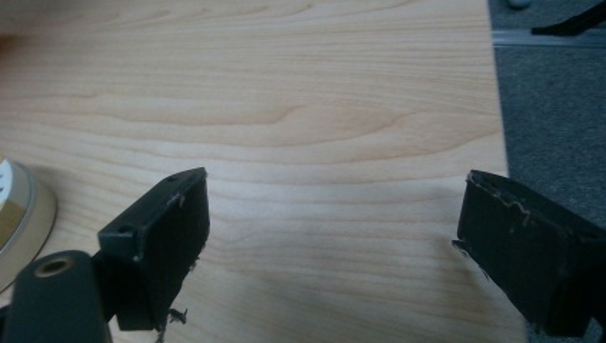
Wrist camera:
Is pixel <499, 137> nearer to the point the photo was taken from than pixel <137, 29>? yep
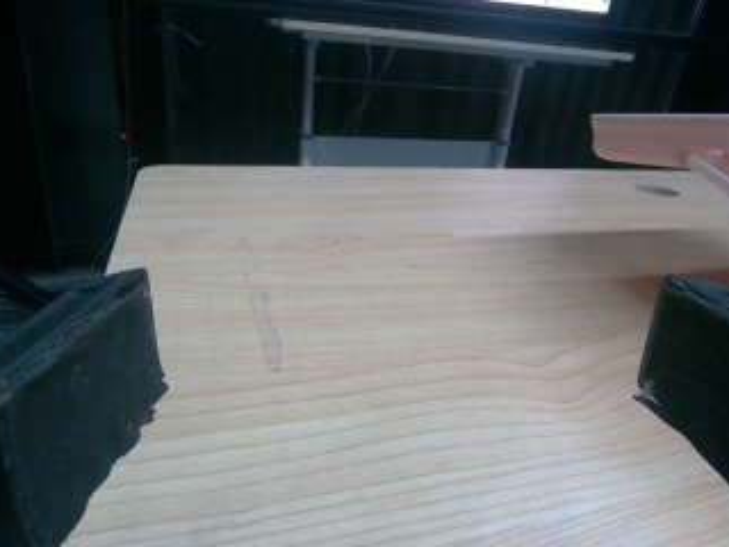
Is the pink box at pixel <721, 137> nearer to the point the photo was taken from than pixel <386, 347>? nope
